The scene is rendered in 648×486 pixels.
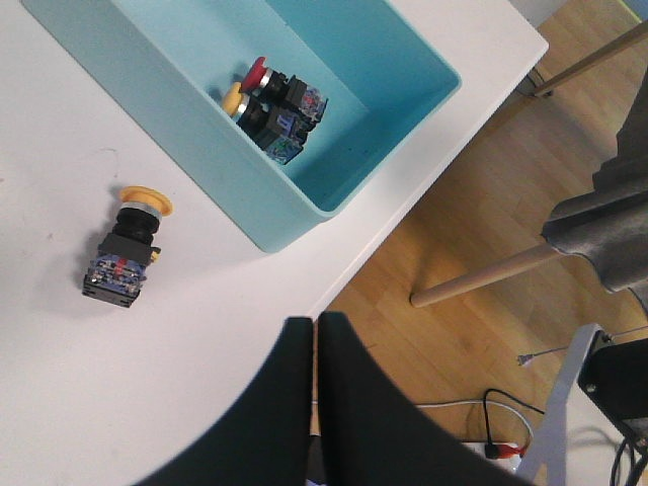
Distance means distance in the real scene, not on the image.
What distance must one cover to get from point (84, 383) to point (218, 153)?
17.2 cm

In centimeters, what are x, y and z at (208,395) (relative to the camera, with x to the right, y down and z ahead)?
(-8.1, 12.1, 34.6)

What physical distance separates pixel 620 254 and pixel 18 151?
87.7cm

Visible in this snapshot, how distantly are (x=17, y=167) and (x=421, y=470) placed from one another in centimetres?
37.2

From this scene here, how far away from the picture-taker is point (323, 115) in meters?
0.466

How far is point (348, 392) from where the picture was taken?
80mm

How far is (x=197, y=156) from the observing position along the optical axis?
1.237ft

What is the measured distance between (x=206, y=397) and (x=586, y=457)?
0.339m

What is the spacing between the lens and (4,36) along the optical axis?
1.261 ft

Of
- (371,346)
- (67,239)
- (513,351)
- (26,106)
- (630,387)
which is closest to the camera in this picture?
(67,239)

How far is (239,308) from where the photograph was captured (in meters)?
0.382

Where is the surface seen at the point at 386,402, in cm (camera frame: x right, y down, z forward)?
(1.0, 2.8, 7.7)

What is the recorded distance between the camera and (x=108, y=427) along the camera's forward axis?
1.021 ft

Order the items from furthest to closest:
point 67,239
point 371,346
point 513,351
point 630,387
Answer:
point 513,351 → point 371,346 → point 630,387 → point 67,239

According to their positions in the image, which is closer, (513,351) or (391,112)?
(391,112)

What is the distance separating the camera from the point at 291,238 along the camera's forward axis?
36.7 cm

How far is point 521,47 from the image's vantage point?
76.3 centimetres

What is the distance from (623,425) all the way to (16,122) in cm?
56.6

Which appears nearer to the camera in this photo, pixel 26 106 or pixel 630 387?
pixel 26 106

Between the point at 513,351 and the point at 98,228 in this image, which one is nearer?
the point at 98,228

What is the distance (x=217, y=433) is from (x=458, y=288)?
1348 millimetres

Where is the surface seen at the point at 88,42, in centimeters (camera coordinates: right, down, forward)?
(-17.6, -13.3, 37.4)

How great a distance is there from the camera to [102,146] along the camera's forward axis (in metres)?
0.384
